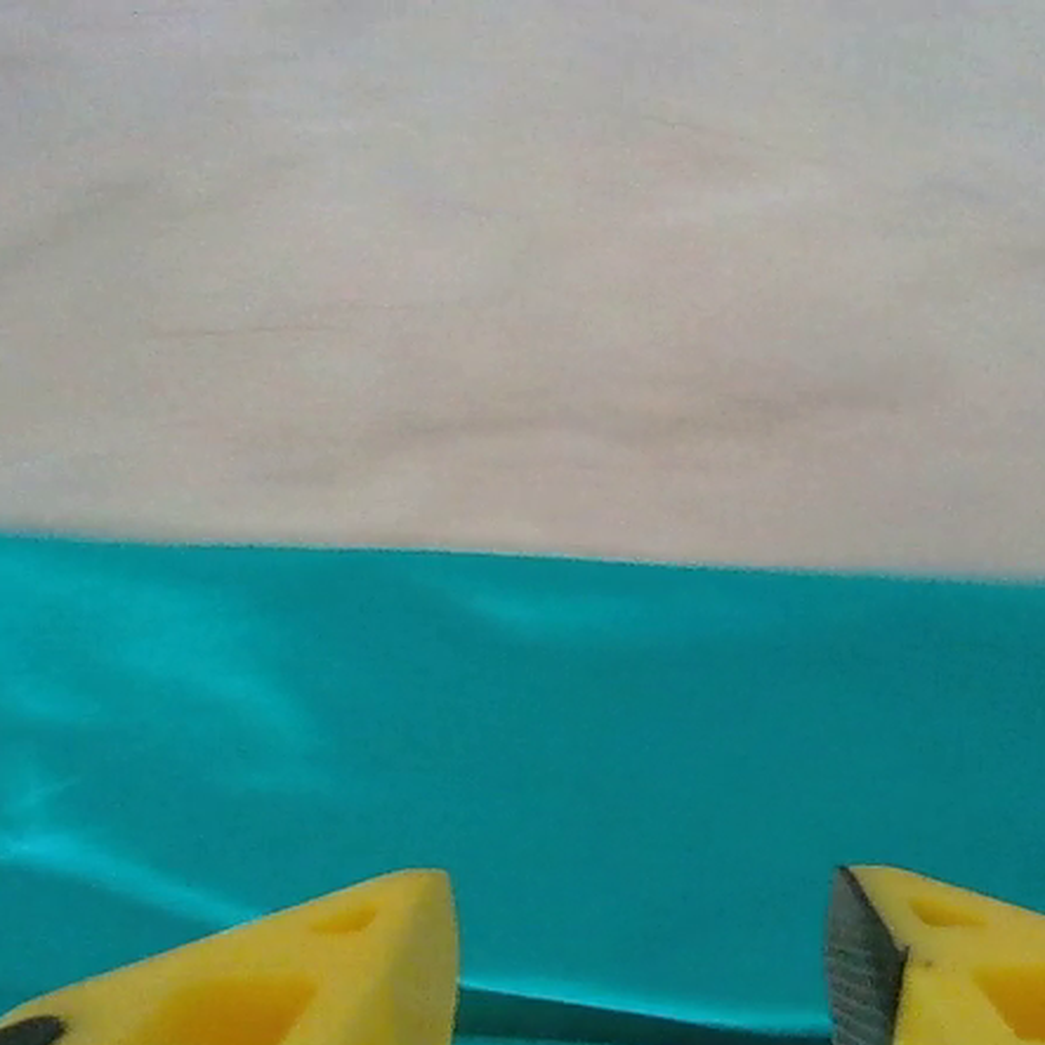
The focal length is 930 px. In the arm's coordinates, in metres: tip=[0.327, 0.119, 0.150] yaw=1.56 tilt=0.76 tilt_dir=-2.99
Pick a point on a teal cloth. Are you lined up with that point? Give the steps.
Teal cloth: pixel (159, 744)
Going straight down, the gripper lands at: (729, 875)
Error right in the picture ~ -0.151 m
Error up in the picture ~ 0.034 m
Picture right, in the arm's axes = (cos(yaw), sin(yaw)) = (cos(1.56), sin(1.56)) = (0.011, 1.000)
Picture up, in the arm's axes = (-sin(yaw), cos(yaw)) = (-1.000, 0.011)
Move = error right * picture right + error up * picture up = -0.151 * (0.011, 1.000) + 0.034 * (-1.000, 0.011) = (-0.036, -0.151) m
Goal = tip + move = (0.327, 0.119) + (-0.036, -0.151) = (0.291, -0.032) m
Length of the move = sqrt((-0.036)**2 + (-0.151)**2) = 0.155 m
Lined up (within 0.02 m)? 0.155 >= 0.02, so no
